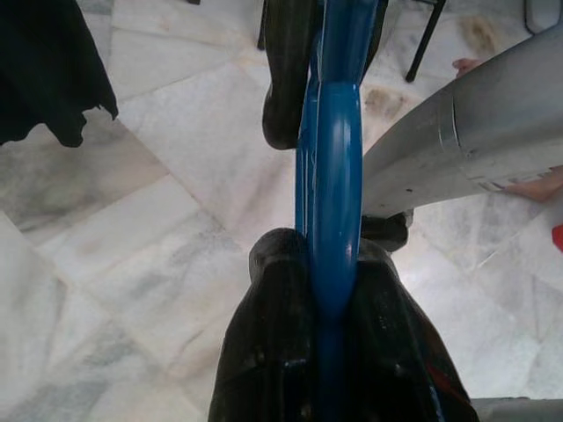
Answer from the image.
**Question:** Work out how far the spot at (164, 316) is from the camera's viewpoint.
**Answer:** About 0.716 metres

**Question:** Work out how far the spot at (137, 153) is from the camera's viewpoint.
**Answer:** About 0.824 metres

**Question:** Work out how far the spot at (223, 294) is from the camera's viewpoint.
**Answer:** About 0.741 metres

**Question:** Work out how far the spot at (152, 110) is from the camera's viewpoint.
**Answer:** About 0.858 metres

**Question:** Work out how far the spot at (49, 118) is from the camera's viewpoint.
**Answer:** About 0.588 metres

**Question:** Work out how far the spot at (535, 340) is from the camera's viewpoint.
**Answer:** About 0.791 metres

